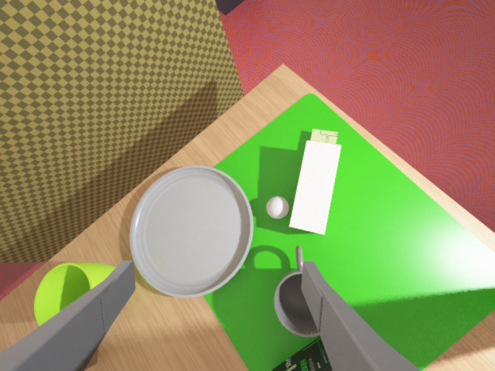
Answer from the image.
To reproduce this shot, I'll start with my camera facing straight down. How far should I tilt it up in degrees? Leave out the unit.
19

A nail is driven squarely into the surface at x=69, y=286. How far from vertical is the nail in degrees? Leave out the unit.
84

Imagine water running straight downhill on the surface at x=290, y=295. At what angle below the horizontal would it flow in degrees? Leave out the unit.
0

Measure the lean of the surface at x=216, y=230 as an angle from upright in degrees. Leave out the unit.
90

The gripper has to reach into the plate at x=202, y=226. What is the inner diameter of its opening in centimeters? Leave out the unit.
23

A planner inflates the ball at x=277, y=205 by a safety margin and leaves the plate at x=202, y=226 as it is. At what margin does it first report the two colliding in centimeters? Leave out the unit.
3

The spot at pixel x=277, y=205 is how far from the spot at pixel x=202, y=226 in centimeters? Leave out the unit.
15

